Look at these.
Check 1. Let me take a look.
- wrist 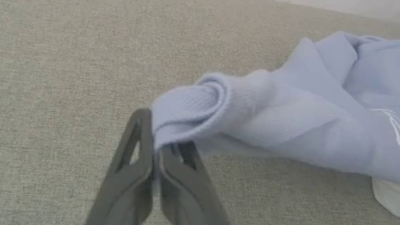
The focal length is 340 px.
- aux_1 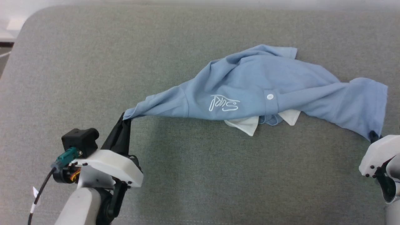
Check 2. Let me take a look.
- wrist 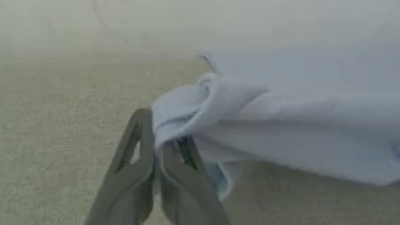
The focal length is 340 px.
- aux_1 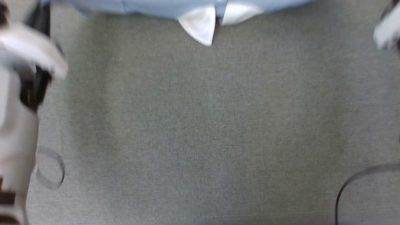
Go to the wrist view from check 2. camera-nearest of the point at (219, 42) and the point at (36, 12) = The point at (36, 12)
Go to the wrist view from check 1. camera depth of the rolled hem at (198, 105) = 10.0 centimetres
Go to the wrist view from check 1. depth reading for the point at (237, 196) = 22.0 centimetres
